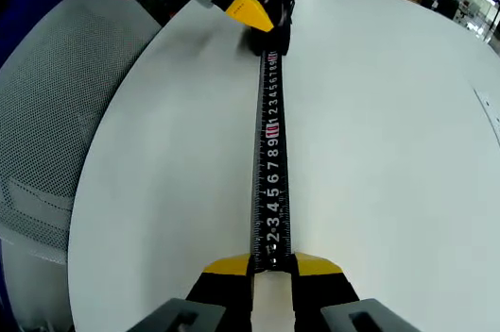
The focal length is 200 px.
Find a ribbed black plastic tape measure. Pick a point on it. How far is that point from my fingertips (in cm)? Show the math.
Where the fingertips would meet: at (273, 251), depth: about 12.5 cm
Ribbed black plastic tape measure: at (271, 240), depth: about 11.5 cm
Ahead = object depth - fingertip depth = 11.5 - 12.5 = -1.0 cm
Right of the fingertips: about -0.1 cm
Down from the fingertips: about -1.3 cm
Straight-line distance = sqrt(ahead^2 + right^2 + down^2) = sqrt((-1.0)^2 + (-0.1)^2 + (-1.3)^2) = 1.6 cm
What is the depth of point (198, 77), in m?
0.207
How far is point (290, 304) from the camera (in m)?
0.110
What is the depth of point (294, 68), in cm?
20.2
